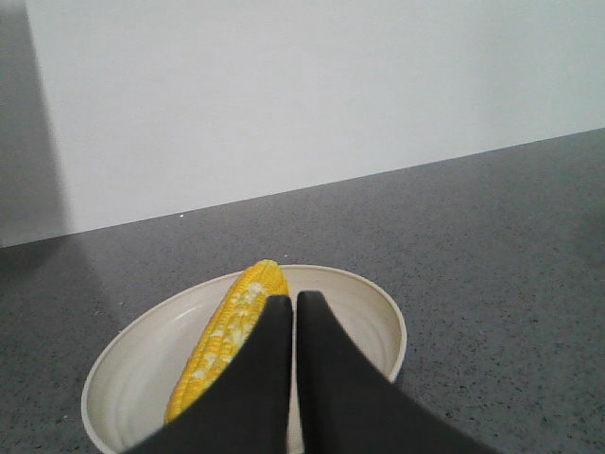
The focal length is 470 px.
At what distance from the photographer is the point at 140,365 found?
29.1cm

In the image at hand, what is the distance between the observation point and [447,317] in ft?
1.008

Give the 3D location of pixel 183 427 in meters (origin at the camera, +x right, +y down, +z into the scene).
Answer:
(-0.015, 0.030, 0.064)

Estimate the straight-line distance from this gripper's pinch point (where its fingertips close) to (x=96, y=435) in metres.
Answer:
0.158

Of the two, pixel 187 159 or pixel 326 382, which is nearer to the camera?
pixel 326 382

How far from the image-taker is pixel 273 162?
66.3cm

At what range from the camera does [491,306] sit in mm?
310

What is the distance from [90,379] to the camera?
0.257 m

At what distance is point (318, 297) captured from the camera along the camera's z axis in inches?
4.35

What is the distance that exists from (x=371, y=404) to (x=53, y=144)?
661mm

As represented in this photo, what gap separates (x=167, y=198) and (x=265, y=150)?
155 millimetres

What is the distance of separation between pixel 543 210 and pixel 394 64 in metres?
0.292

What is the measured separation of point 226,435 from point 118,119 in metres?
0.626

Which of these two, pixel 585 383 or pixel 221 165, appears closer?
pixel 585 383

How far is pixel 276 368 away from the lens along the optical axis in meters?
0.082

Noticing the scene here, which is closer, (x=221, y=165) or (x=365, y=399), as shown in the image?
(x=365, y=399)

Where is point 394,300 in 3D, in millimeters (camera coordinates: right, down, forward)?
(73, 67, 338)

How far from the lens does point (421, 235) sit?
436mm

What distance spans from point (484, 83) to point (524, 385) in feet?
1.669

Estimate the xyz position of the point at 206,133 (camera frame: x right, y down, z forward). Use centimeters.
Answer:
(-11.9, -10.1, 64.2)

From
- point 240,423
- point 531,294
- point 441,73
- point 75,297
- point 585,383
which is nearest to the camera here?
point 240,423

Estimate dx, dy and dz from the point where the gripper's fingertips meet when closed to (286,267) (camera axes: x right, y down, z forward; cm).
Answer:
(-0.5, 1.7, 24.2)

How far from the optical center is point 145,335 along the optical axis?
316 mm

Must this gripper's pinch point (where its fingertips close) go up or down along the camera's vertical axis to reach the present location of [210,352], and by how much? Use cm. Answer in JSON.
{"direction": "down", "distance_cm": 4.2}

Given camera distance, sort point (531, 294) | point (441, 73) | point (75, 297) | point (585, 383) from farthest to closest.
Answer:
point (441, 73) > point (75, 297) > point (531, 294) > point (585, 383)

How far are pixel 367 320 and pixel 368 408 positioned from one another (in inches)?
9.14

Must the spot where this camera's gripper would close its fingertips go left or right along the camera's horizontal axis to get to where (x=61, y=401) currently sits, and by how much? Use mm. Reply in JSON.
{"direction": "left", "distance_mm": 143}
